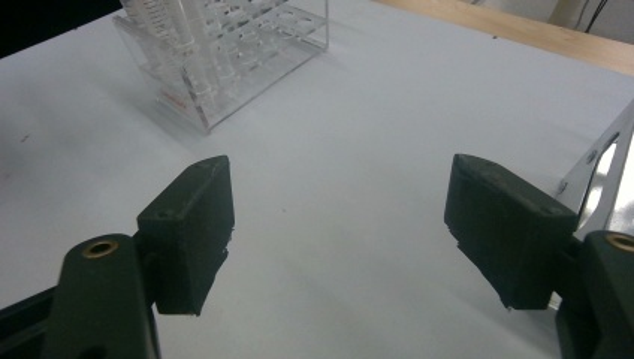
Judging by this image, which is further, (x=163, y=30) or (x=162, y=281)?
(x=163, y=30)

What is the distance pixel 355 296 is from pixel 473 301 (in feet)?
0.21

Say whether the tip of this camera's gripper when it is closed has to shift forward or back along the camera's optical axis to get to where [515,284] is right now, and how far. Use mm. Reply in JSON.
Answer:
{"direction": "back", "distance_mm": 37}

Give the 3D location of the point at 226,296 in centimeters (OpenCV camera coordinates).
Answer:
(-5.0, 6.5, 18.1)

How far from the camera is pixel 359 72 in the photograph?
0.30m

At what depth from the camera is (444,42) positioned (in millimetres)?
325

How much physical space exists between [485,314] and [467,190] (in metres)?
0.11

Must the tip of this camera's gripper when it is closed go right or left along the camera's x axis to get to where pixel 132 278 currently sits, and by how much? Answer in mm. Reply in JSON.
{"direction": "left", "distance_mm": 43}

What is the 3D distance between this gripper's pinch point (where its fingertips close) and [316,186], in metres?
0.11

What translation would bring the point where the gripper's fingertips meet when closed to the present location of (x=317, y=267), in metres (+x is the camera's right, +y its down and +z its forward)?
(-0.008, 0.044, 0.076)

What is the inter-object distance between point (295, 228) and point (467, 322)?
108 millimetres

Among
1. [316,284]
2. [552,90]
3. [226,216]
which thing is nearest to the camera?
[226,216]

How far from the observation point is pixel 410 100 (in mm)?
273

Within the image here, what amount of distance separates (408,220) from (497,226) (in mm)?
126

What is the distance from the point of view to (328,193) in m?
0.22

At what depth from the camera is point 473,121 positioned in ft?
0.84

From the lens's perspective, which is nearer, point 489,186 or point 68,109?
point 489,186

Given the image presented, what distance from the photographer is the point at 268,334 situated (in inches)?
6.60

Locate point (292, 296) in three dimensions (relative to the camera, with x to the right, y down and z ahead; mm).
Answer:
(-13, 65, 179)

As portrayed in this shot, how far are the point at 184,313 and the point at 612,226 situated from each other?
0.14 meters

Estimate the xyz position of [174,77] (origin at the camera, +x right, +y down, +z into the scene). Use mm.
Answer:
(-101, -72, 229)

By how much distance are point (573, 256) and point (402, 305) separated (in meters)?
0.12

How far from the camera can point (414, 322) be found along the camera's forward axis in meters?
0.17

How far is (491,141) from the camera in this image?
0.24 m

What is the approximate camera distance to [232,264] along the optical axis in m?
0.19

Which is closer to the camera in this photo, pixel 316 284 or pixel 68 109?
pixel 316 284

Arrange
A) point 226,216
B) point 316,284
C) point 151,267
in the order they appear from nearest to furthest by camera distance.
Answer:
1. point 151,267
2. point 226,216
3. point 316,284
